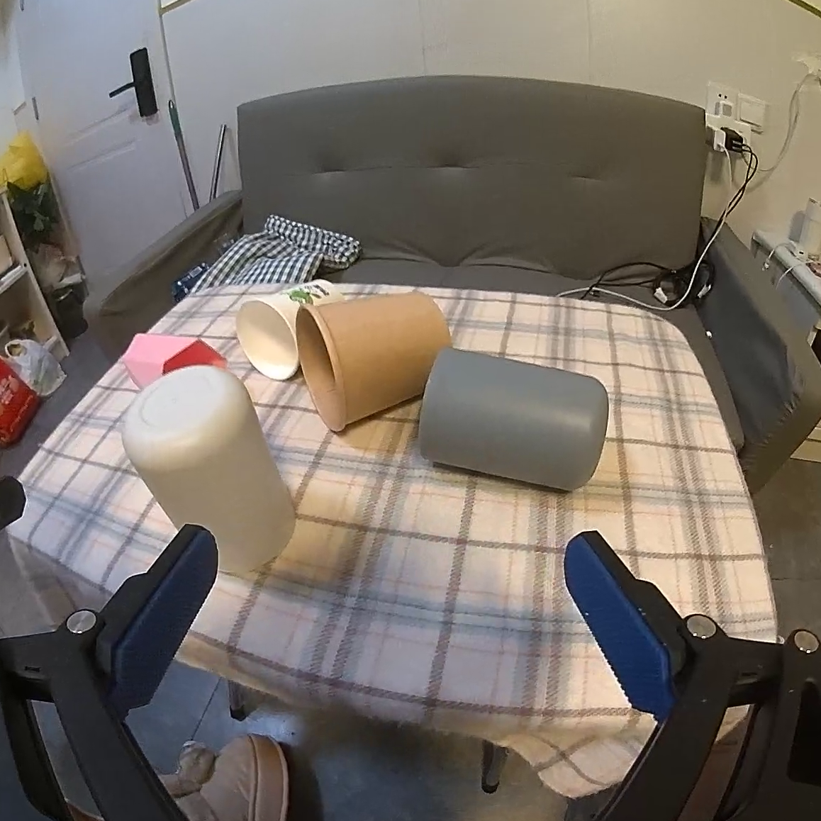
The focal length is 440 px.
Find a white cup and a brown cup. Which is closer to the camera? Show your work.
White cup: pixel (264, 322), depth ≈ 33.8 cm
Brown cup: pixel (366, 354), depth ≈ 26.4 cm
Comparison: 26.4 < 33.8
Closer: brown cup
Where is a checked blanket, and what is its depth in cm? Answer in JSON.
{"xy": [414, 598], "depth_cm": 21.3}
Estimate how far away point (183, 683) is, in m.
0.593
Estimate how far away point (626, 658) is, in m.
0.068
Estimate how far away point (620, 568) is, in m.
0.084
